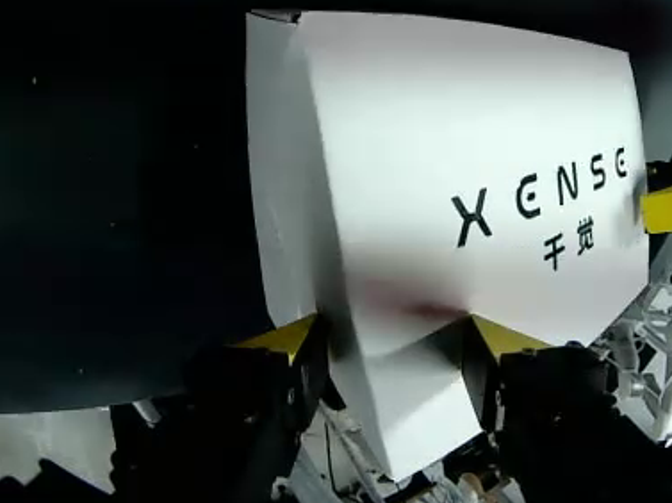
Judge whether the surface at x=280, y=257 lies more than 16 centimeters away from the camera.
No.
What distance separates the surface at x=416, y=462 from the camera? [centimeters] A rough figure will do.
Approx. 11 centimeters.
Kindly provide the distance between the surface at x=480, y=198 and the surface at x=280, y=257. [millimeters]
Approx. 68 millimeters.
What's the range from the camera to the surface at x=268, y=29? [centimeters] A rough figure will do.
Approx. 9 centimeters.
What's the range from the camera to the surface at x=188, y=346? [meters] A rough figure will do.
Approx. 0.19 meters.
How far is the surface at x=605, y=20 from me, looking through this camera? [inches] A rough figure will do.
Approx. 7 inches.
